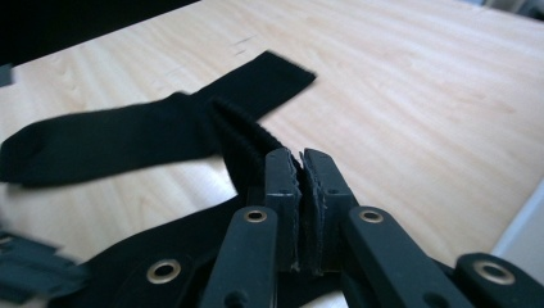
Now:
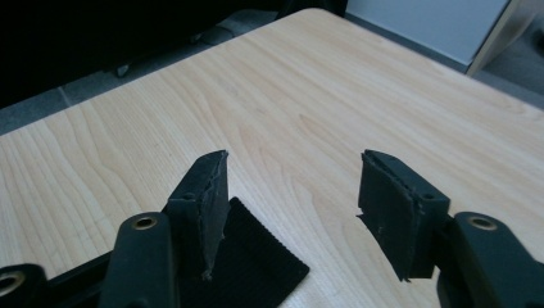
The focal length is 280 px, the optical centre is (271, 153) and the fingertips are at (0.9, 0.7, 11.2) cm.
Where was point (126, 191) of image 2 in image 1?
[195, 58]
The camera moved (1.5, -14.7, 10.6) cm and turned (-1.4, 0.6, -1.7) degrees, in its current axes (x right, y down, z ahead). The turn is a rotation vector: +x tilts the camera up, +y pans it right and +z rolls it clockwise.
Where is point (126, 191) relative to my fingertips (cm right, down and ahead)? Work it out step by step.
Match in image 1: (195, 58)
Lens distortion: small
With the camera's turn undone = (195, 58) rotated by (1.4, -0.6, 1.7) degrees = (194, 48)
Disparity in y = 48 - 191 = -143 px
Pixels from centre = 48 - 153 = -105 px
Depth = (focal length × move down - pixels from centre × move ahead) / disparity = (280 × (-14.7) - (-105) × 10.6) / (-143) = (-4116 - (-1113)) / (-143) = -3003 / (-143) = 21.0 cm
Right of the camera = (x - centre x) × depth / focal length = (126 - 271) × 21.0 / 280 = -10.9 cm
Down from the camera = (y - centre y) × depth / focal length = (191 - 153) × 21.0 / 280 = 2.9 cm
Offset = (right, down, depth) - fingertips = (-10.9, 2.9, 21.0) - (0.9, 0.7, 11.2) = (-11.8, 2.2, 9.8) cm
Between the fingers? no
